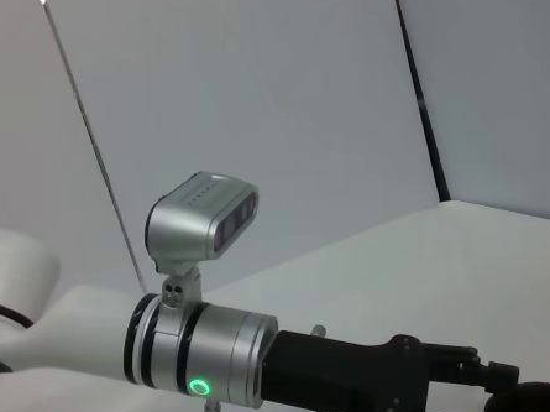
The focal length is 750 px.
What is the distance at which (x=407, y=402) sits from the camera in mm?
413

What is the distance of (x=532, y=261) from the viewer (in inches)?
28.12

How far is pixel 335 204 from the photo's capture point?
3.068ft

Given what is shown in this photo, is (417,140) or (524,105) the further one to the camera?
(417,140)

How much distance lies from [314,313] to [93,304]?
30.7cm

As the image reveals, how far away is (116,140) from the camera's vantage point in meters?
0.825

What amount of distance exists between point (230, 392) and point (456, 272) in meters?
0.358

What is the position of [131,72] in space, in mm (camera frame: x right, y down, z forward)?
(-156, -145, 815)

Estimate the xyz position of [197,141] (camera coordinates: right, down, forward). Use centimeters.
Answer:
(-8.9, -7.4, 85.6)

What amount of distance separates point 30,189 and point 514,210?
54.8 centimetres

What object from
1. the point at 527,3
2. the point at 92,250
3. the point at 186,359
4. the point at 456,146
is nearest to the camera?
the point at 186,359

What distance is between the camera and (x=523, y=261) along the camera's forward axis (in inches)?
28.35

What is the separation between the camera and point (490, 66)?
81.6cm

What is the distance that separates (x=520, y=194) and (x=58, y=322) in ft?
1.882

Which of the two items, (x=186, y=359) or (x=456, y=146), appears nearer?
(x=186, y=359)

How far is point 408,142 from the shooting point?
0.954 m

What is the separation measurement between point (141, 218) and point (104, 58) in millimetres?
181

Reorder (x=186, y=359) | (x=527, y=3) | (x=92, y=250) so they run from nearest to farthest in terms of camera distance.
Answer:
(x=186, y=359)
(x=527, y=3)
(x=92, y=250)

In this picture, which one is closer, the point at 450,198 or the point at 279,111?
the point at 279,111

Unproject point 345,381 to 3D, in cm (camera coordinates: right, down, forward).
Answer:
(4.0, 9.9, 42.5)

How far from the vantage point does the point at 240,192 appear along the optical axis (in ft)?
1.526

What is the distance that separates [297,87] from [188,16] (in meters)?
0.152

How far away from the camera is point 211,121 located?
0.857 meters
